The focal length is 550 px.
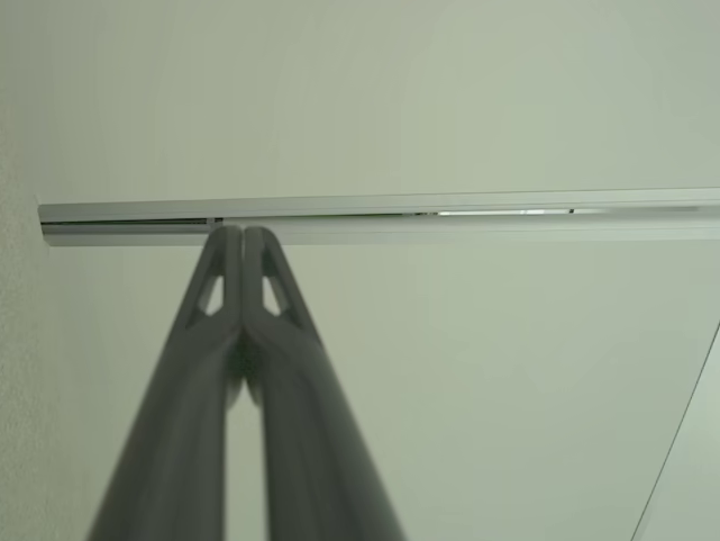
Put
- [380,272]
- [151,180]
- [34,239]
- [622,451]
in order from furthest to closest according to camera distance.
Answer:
[622,451]
[380,272]
[151,180]
[34,239]

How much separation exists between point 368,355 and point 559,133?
428 mm

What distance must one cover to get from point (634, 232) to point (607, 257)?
5.1 cm

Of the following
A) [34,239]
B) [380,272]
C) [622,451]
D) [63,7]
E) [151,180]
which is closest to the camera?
[34,239]

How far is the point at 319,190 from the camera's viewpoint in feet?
2.44

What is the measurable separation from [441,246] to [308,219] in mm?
203

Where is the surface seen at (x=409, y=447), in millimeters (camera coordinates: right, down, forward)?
(81, 300, 1023)

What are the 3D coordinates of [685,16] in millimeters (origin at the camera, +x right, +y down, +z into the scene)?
(403, -318, 718)

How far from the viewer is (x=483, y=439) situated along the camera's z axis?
3.400 feet

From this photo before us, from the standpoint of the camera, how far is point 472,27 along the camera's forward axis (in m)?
0.67

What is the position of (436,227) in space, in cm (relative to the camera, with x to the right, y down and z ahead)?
(10.7, -6.5, 81.1)

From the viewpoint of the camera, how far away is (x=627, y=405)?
1.03 meters

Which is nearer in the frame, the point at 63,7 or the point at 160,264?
the point at 63,7

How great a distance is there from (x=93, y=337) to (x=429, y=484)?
653 mm

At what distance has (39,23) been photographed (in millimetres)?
552

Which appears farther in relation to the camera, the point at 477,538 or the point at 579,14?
the point at 477,538

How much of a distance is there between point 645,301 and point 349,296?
45.8 cm

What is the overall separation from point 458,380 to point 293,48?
0.60m

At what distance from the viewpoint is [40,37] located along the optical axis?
561 mm

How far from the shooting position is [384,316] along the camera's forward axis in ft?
2.88

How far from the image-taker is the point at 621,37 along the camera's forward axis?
0.72 meters

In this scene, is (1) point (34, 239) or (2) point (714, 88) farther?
(2) point (714, 88)

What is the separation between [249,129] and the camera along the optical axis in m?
0.68
